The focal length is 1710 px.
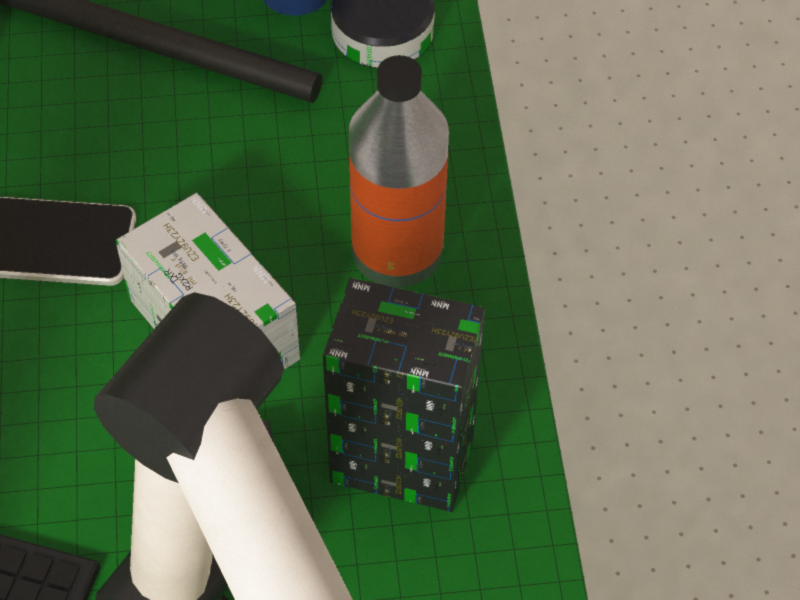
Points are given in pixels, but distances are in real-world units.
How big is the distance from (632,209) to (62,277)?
3.301 ft

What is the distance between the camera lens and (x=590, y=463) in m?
1.921

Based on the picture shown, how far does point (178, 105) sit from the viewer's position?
138.1 centimetres

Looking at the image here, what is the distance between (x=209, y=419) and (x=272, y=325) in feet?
1.422

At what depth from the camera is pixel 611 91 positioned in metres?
2.227

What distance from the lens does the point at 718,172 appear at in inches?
84.80

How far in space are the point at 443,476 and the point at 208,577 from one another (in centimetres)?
20.0

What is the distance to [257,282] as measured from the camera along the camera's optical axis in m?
1.193

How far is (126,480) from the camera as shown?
119.1 cm

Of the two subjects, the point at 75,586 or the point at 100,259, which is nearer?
the point at 75,586

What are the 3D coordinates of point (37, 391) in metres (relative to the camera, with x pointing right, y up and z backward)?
(-0.262, -0.066, -1.231)

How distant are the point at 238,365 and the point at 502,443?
474mm

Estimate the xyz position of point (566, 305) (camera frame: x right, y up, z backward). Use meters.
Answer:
(0.199, -0.007, -2.040)

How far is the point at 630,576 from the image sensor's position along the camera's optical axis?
6.052 ft

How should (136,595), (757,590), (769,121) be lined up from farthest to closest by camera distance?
(769,121) > (757,590) > (136,595)

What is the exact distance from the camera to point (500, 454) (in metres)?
1.205

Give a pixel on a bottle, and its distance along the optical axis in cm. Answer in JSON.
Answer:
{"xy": [398, 178], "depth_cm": 117.3}

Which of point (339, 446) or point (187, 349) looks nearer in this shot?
point (187, 349)
